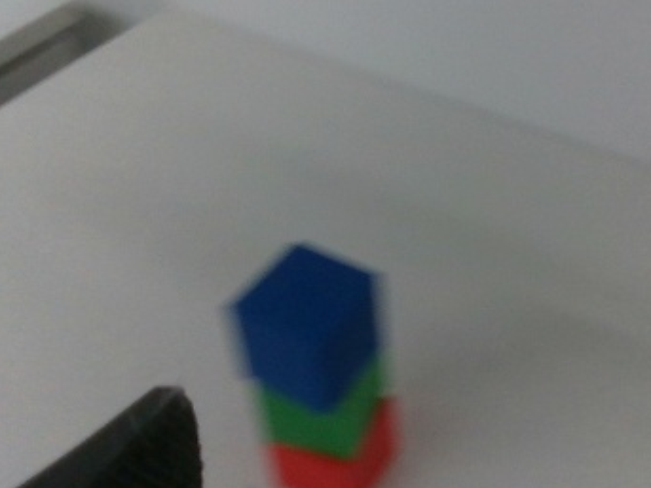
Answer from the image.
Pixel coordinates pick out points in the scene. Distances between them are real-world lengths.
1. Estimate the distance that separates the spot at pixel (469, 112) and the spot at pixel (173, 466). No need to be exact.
approx. 26 inches
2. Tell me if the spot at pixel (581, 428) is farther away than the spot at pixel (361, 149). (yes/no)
no
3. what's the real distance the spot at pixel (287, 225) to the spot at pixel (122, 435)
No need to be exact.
approx. 22 inches
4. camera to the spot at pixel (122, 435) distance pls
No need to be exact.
approx. 4 inches
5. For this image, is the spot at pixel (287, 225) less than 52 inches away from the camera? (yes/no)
yes
